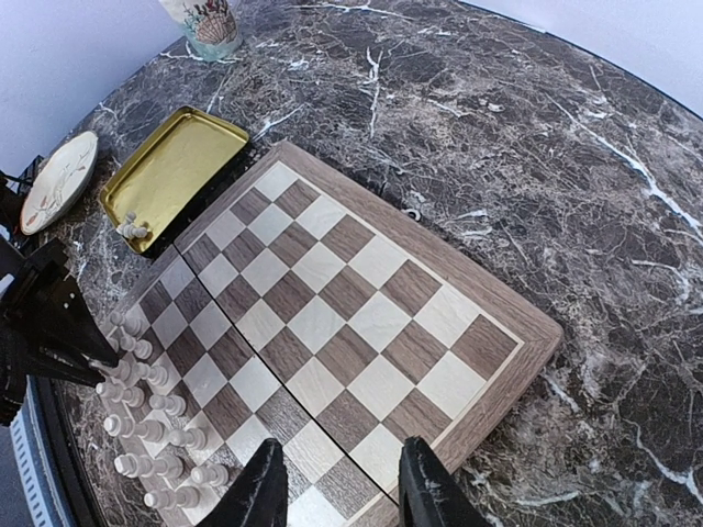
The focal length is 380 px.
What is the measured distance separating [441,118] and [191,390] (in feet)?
1.055

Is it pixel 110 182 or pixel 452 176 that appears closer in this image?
pixel 452 176

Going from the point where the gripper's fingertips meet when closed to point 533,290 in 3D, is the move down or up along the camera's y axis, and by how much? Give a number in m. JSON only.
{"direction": "up", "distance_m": 0.034}

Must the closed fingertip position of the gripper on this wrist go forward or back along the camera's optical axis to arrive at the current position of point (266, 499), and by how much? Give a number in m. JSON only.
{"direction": "back", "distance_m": 0.022}

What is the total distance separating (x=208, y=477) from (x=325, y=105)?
1.202 ft

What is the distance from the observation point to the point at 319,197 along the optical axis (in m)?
0.297

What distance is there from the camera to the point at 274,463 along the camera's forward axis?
0.271 feet

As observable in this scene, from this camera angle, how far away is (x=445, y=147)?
318 millimetres

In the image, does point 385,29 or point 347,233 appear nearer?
point 347,233

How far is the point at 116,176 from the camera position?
1.417 feet

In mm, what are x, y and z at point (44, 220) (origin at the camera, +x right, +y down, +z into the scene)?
(-460, -69, 456)

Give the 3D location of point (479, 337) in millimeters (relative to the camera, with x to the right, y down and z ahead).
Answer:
(83, 44, 215)

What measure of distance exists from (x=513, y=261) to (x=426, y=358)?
0.101 metres

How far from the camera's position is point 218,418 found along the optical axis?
235 millimetres

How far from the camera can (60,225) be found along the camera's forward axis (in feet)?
1.487

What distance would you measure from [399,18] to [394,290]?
1.357 ft

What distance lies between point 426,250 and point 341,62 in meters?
0.303

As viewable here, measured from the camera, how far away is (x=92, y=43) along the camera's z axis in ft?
1.847

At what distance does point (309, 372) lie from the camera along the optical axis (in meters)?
0.234

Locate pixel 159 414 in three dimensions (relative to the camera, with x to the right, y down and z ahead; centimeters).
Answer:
(-13.8, 11.4, 24.8)

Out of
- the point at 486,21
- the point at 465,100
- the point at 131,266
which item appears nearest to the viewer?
the point at 465,100

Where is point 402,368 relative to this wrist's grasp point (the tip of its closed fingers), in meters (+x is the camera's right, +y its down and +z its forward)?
(0.036, 0.011, 0.126)

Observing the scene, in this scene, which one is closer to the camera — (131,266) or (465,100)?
(465,100)

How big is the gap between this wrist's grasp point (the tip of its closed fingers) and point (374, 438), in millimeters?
123

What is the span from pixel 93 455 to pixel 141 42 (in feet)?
2.507

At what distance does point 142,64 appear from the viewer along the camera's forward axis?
66.0 cm

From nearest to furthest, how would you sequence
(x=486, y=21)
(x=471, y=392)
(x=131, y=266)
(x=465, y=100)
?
(x=471, y=392), (x=465, y=100), (x=131, y=266), (x=486, y=21)
